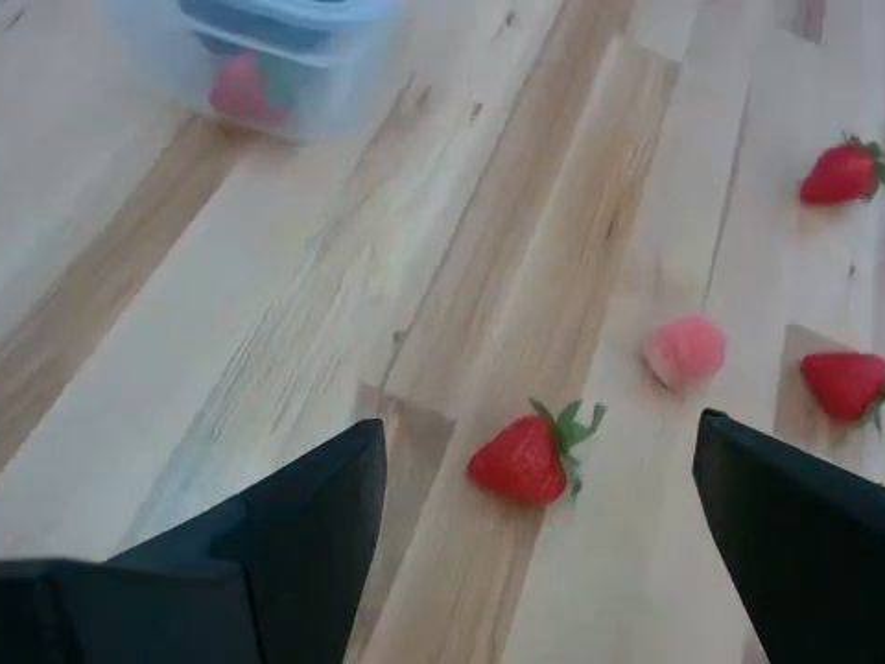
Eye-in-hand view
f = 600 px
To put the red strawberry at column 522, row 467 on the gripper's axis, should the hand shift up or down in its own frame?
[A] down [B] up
[A]
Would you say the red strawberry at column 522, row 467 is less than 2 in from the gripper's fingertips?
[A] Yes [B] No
[B]
